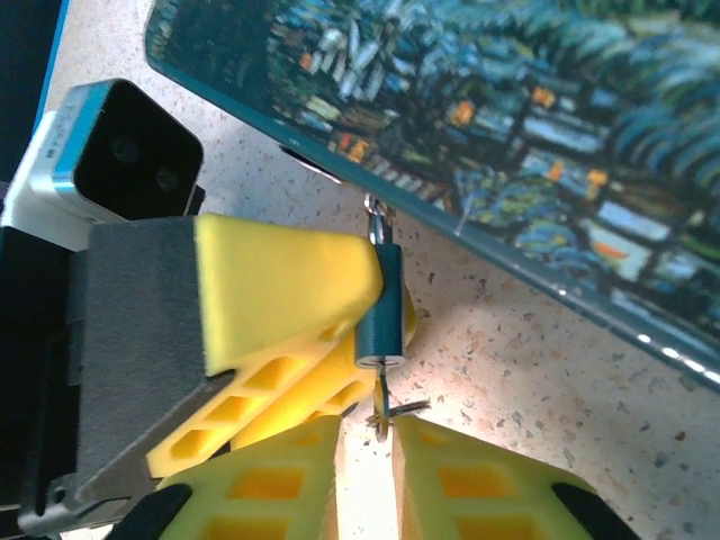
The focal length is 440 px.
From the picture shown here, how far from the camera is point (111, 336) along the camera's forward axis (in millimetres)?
86

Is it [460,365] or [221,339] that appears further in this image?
[460,365]

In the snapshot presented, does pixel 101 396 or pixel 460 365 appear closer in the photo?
pixel 101 396

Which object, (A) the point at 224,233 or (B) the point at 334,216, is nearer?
(A) the point at 224,233

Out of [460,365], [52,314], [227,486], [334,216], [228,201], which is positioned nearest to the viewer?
[227,486]

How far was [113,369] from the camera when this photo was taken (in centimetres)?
8.4

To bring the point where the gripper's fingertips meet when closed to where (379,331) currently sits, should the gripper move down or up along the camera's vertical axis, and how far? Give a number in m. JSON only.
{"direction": "up", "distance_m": 0.023}

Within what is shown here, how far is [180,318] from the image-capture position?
81 mm

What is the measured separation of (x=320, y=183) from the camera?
182 mm

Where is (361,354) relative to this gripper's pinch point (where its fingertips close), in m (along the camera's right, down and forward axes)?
(-0.001, -0.018, 0.001)

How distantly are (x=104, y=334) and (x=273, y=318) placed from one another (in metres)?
0.04

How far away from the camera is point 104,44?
0.39m

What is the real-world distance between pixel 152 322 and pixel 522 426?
95 mm

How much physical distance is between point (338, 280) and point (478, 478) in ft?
0.14

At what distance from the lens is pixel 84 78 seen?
1.353ft

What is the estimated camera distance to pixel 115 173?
132 mm

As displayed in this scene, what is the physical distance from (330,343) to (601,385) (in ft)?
0.22

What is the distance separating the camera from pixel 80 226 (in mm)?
130

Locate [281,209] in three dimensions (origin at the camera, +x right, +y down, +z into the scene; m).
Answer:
(-0.035, -0.029, 0.196)

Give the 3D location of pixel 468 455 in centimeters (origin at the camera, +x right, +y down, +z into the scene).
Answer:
(1.8, 3.0, 7.3)

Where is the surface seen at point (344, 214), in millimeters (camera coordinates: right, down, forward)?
(-7, -23, 170)

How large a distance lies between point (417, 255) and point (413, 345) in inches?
1.16

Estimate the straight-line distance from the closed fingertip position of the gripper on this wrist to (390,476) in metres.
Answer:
0.06

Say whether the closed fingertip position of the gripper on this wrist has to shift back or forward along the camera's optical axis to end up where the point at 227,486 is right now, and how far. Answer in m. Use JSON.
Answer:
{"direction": "back", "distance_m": 0.027}

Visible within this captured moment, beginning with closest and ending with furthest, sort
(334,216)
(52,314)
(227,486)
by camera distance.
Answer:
1. (227,486)
2. (52,314)
3. (334,216)

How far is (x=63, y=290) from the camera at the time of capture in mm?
111

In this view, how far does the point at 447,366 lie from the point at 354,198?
72 millimetres
